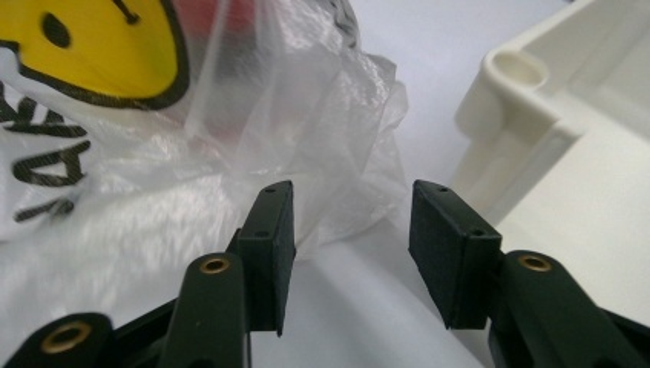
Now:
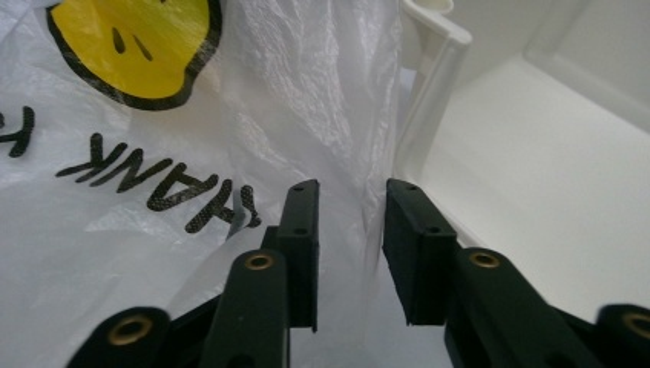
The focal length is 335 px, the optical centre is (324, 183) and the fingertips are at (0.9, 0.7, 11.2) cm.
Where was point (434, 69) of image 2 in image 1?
[532, 157]
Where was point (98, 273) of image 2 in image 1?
out of view
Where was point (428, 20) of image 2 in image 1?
[518, 99]
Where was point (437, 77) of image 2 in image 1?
[534, 165]
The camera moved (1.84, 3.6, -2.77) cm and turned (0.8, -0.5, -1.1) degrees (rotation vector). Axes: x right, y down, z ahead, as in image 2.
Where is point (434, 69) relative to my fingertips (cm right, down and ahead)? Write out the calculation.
Same point in image 1: (532, 157)
Lens distortion: small
Without the rotation = (532, 157) rotated by (-0.8, 0.5, 1.1) degrees = (536, 166)
Shift in x = 536 - 434 = 102 px
Pixels from centre = 536 - 324 = 212 px
Depth = (focal length * move right - pixels from centre * move ahead) / shift = (335 * 1.84 - 212 * (-2.77)) / 102 = (616.4 - (-587.24)) / 102 = 1203.64 / 102 = 11.8 cm
Right of the camera = (x - centre x) * depth / focal length = (434 - 324) * 11.8 / 335 = 3.9 cm
Down from the camera = (y - centre y) * depth / focal length = (69 - 183) * 11.8 / 335 = -4.0 cm
From the fingertips = (right, down, depth) - fingertips = (3.9, -4.0, 11.8) - (0.9, 0.7, 11.2) = (3.0, -4.7, 0.6) cm
Would the fingertips close on that exact spot? no
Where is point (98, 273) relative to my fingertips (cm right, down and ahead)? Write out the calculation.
Same point in image 1: out of view, so can't triangulate
Estimated depth ≈ 12.0 cm
Right of the camera = (x - centre x) * depth / focal length = (98 - 324) * 12.0 / 335 = -8.1 cm
Down from the camera = (y - centre y) * depth / focal length = (273 - 183) * 12.0 / 335 = 3.2 cm
From the fingertips = (right, down, depth) - fingertips = (-8.1, 3.2, 12.0) - (0.9, 0.7, 11.2) = (-9.0, 2.5, 0.8) cm
Would the fingertips close on that exact spot? no
